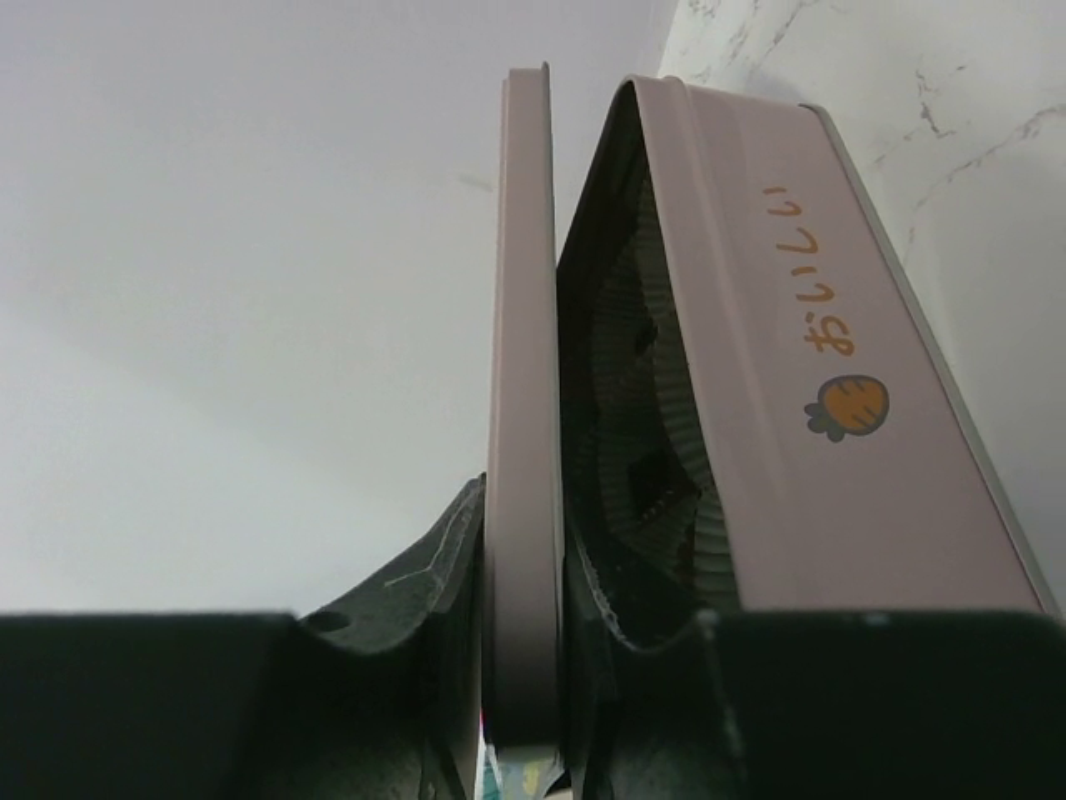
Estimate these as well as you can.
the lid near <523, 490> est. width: 12 millimetres.
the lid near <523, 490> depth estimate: 108 millimetres.
